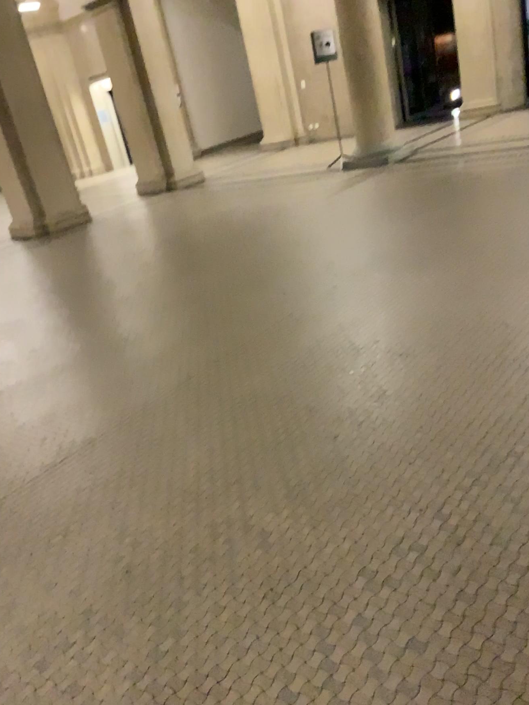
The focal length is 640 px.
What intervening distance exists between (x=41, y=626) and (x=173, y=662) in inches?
19.5

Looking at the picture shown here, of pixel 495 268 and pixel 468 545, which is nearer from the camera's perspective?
pixel 468 545

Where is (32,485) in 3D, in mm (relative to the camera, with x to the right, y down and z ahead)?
(-988, 566, 2721)

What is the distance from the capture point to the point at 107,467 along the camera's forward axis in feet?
8.90

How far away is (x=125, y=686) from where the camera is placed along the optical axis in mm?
1652

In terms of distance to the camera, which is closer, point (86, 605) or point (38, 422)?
point (86, 605)

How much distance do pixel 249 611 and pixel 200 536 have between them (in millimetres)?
412

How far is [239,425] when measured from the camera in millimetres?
2805

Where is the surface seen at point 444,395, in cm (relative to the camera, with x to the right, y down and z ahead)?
(74, 18, 266)

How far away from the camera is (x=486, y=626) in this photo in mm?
1588

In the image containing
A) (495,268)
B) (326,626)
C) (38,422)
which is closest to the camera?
(326,626)

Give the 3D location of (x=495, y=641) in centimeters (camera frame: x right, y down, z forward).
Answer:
(55, 69, 155)

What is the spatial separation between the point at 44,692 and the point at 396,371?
1.92m

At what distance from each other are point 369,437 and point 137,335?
2218 millimetres

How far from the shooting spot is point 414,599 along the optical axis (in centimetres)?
171

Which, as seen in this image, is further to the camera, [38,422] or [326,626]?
[38,422]

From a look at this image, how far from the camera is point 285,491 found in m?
2.29

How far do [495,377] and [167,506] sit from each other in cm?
144

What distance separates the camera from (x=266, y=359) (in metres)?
3.42

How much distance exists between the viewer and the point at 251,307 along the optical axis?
426 cm

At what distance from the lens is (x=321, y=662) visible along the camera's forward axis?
5.23ft

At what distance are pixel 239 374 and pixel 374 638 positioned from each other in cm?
184

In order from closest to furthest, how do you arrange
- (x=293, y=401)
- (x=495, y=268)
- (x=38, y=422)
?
(x=293, y=401) < (x=38, y=422) < (x=495, y=268)
